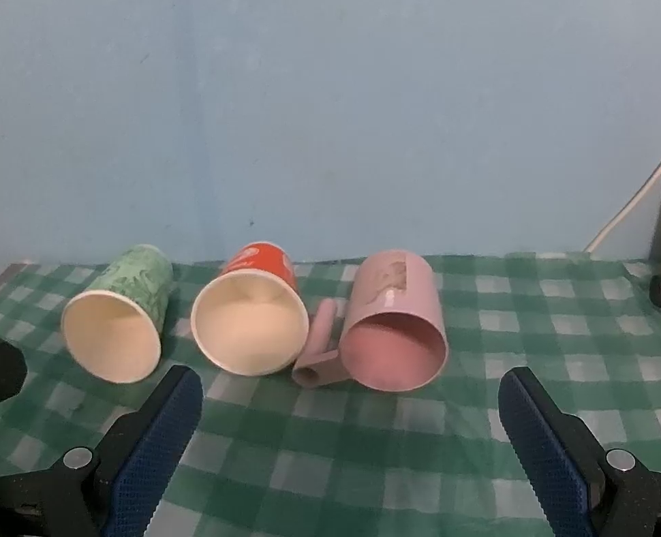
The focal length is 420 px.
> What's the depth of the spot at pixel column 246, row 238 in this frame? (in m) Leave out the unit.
0.466
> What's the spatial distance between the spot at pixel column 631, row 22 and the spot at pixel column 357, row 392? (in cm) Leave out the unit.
44.0
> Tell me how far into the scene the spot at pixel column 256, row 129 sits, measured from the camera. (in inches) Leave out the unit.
15.8
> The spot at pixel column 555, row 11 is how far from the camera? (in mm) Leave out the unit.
302
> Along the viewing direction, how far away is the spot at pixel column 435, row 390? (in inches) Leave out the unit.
11.7
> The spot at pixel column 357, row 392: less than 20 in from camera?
Yes.
